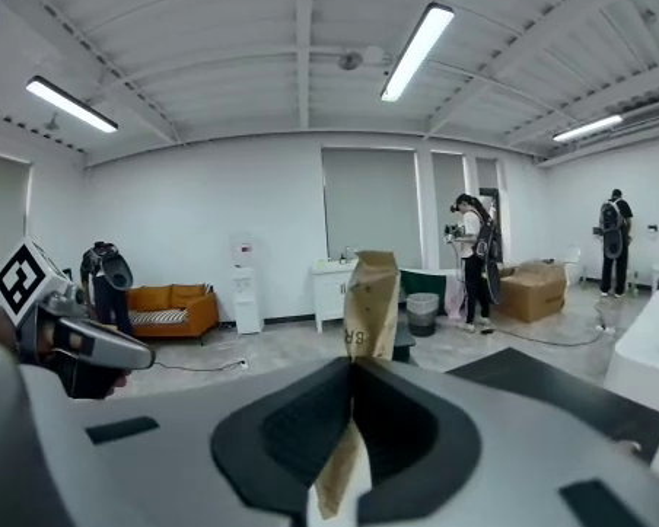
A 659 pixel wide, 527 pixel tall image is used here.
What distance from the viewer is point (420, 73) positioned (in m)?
1.810

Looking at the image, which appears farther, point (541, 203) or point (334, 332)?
point (541, 203)

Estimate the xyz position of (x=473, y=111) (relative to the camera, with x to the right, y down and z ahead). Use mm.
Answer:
(2084, -2264, 2412)

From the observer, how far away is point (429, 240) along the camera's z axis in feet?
10.756

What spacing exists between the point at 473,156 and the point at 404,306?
3031mm

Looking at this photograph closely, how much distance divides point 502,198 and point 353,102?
3308mm

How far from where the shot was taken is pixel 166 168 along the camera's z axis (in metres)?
2.784

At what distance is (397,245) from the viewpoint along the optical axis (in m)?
3.300

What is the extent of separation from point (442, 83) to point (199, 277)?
4.102 m

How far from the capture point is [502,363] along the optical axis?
1.547 ft

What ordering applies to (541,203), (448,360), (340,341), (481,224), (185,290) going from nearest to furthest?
(448,360) → (481,224) → (340,341) → (185,290) → (541,203)

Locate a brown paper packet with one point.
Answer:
[371, 300]

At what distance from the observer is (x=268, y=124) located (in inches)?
107.38

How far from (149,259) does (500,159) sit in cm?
634.8

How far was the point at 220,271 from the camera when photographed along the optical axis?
2993mm

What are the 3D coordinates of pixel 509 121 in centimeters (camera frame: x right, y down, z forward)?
(291.5, -234.1, 248.4)

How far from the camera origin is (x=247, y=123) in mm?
2699

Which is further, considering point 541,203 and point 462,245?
point 541,203
